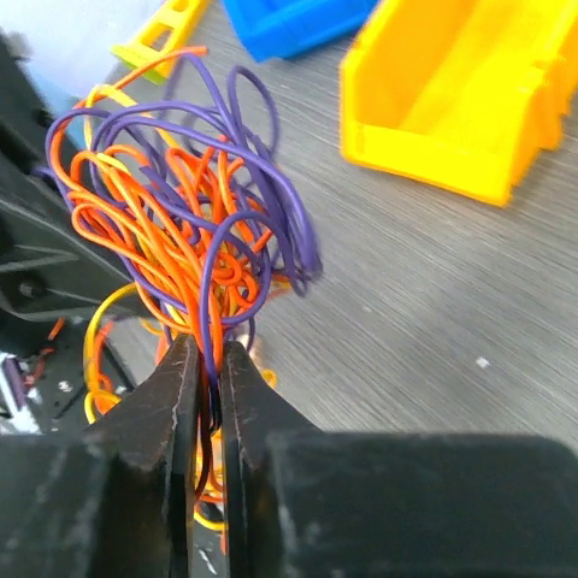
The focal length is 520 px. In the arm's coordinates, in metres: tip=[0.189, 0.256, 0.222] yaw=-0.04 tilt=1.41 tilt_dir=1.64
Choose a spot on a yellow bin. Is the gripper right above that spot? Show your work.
Yellow bin: pixel (464, 69)
Where the gripper would land: (210, 349)
Gap right in the image ~ 0.082 m
Gap up in the image ~ 0.262 m
Image right, in the arm's axes = (cos(yaw), sin(yaw)) = (cos(-0.04), sin(-0.04)) = (0.999, -0.040)
Image up, in the arm's axes = (-sin(yaw), cos(yaw)) = (0.040, 0.999)
Move = gap right * image right + gap up * image up = 0.082 * (0.999, -0.040) + 0.262 * (0.040, 0.999) = (0.092, 0.258) m
New position = tip + move = (0.189, 0.256) + (0.092, 0.258) = (0.281, 0.514) m
Distance to move = sqrt(0.092**2 + 0.258**2) = 0.274 m
Lined up (within 0.02 m)? 0.274 >= 0.02, so no
